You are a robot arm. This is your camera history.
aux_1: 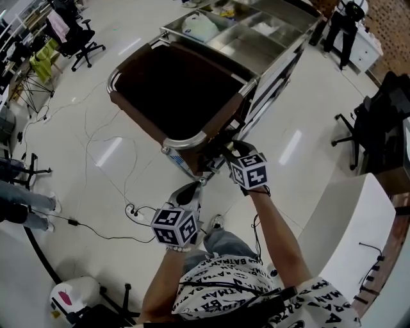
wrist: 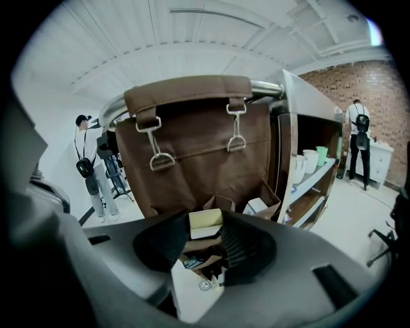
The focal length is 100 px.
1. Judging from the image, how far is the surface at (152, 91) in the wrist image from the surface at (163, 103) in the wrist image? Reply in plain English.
The distance of the surface at (152, 91) in the wrist image from the surface at (163, 103) in the wrist image is about 0.020 meters.
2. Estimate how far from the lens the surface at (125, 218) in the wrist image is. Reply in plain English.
The surface at (125, 218) in the wrist image is at a depth of 1.440 meters.
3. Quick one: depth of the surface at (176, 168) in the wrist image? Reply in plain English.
Along the camera's viewing axis, the surface at (176, 168) in the wrist image is 0.129 meters out.
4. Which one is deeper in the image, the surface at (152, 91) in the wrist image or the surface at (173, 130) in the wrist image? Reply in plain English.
Given the surface at (173, 130) in the wrist image and the surface at (152, 91) in the wrist image, the farther one from the lens is the surface at (173, 130) in the wrist image.
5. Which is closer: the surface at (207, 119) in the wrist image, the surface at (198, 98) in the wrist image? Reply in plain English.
The nearer to the camera, of the surface at (207, 119) in the wrist image and the surface at (198, 98) in the wrist image, is the surface at (198, 98) in the wrist image.
